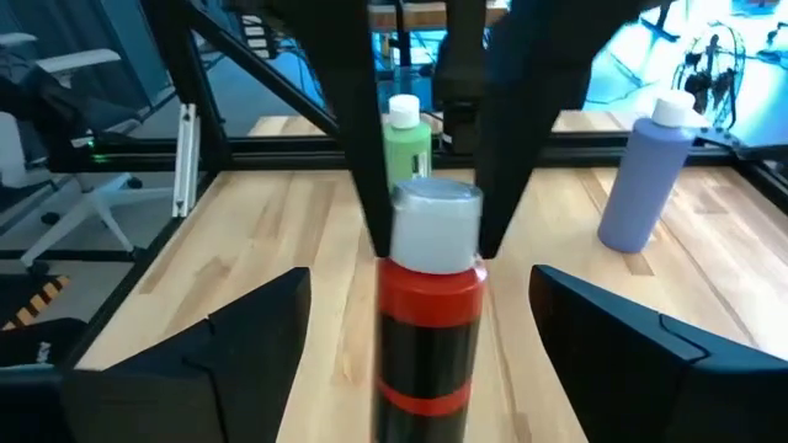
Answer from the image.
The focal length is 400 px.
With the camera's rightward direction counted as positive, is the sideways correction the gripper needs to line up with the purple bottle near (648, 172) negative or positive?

positive

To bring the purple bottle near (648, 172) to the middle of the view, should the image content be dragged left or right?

left

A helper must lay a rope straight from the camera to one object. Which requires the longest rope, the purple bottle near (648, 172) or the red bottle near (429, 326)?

the purple bottle

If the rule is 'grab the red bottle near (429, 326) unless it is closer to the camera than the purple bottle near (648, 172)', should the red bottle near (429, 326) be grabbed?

no

